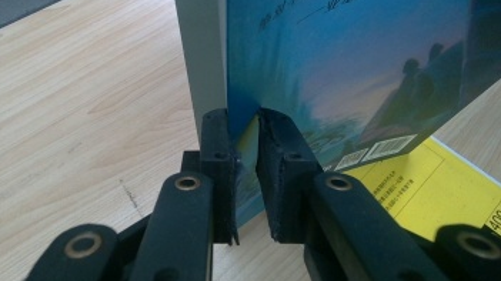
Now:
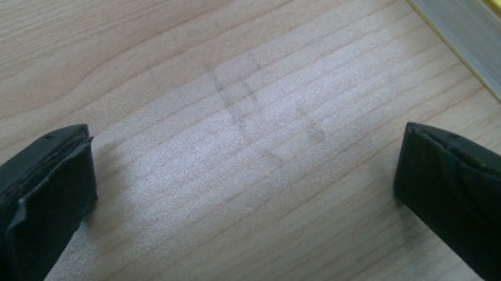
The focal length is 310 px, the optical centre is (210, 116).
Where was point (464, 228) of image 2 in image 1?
on the gripper
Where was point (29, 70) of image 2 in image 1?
out of view
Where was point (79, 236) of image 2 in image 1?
out of view
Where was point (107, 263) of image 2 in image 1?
out of view
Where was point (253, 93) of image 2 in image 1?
out of view
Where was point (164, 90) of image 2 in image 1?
out of view
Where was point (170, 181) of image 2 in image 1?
out of view
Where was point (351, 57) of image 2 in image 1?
[257, 265]
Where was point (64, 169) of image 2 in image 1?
on the gripper
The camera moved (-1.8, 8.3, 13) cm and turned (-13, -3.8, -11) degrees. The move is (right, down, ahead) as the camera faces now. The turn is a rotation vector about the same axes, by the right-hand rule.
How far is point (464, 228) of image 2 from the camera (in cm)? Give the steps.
In image 1: it moves with the camera, so can't triangulate
Estimated depth ≈ 6.7 cm
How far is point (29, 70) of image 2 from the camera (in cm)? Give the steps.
In image 1: out of view, so can't triangulate
Estimated depth ≈ 11.1 cm
